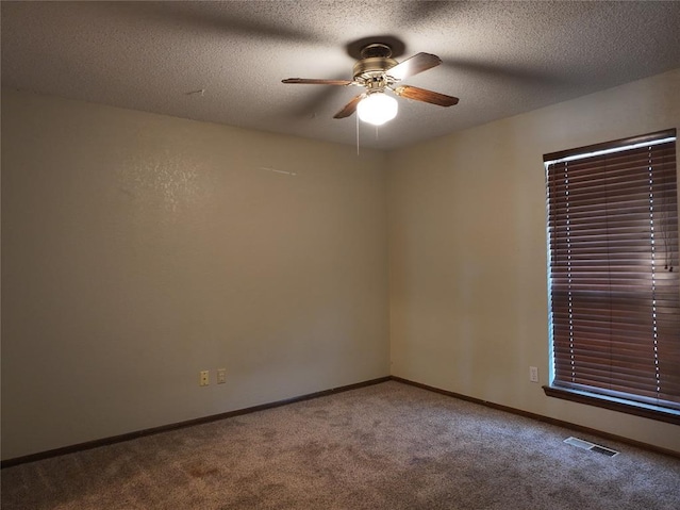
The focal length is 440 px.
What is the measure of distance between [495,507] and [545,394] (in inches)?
57.5

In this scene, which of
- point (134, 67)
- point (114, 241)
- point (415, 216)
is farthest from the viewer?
point (415, 216)

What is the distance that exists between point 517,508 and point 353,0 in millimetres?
2589

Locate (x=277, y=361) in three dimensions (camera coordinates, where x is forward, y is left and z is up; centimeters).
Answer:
(402, 57, -96)

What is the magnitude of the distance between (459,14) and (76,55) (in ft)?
6.83

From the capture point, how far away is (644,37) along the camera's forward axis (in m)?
2.37

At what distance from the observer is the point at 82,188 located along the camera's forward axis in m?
3.16

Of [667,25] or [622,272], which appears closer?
[667,25]

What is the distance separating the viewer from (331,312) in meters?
4.40

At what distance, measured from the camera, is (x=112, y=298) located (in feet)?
10.7

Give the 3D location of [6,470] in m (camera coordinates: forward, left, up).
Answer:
(2.80, 2.09, -1.35)

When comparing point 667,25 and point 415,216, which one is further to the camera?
point 415,216

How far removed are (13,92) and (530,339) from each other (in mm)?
4141

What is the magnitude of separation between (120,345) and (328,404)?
1.81 metres

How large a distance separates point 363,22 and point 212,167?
1.98m

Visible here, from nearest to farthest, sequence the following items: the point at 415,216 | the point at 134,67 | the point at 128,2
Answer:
the point at 128,2 → the point at 134,67 → the point at 415,216

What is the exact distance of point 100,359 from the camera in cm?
320

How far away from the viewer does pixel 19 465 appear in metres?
2.85

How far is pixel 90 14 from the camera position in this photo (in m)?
2.09

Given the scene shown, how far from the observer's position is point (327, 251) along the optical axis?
439 cm

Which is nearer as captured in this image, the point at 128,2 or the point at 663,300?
the point at 128,2

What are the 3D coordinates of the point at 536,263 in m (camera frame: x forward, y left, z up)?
(3.54, -1.57, -0.07)

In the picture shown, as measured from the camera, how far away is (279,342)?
159 inches
